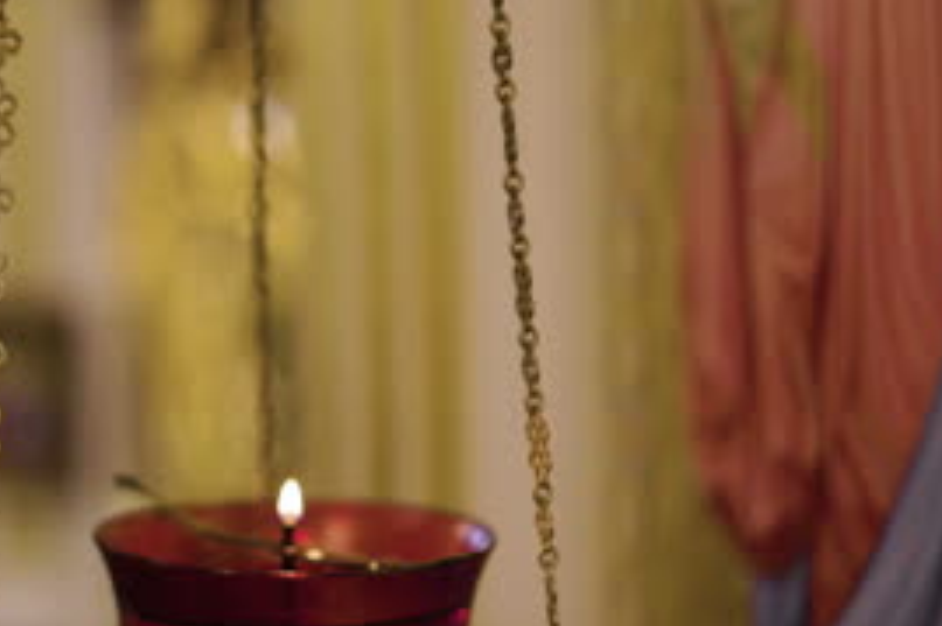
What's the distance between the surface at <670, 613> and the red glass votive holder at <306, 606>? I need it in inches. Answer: 10.0 inches.
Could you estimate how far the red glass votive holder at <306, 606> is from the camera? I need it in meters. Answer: 0.592 meters.
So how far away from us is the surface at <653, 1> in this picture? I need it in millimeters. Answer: 805 millimeters.
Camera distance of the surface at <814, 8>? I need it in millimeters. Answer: 673 millimeters.
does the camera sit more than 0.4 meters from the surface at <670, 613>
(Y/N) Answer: Y.
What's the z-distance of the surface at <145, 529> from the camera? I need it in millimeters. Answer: 689 millimeters.
